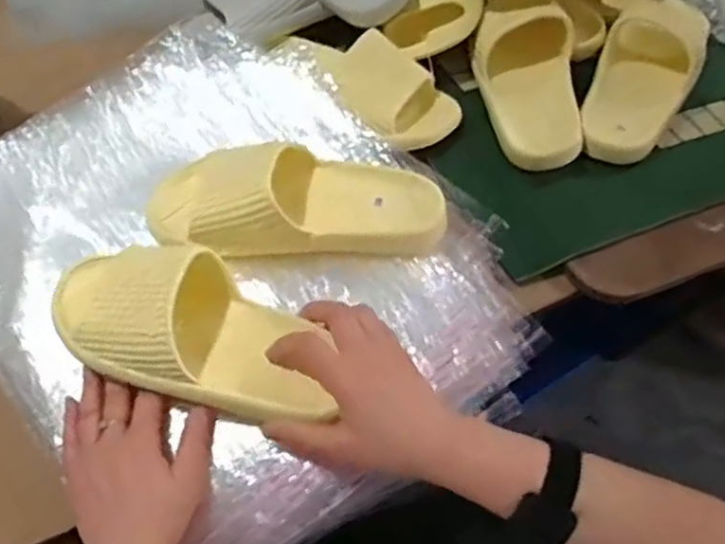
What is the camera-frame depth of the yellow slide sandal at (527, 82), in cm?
71.0
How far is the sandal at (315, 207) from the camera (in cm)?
57.1
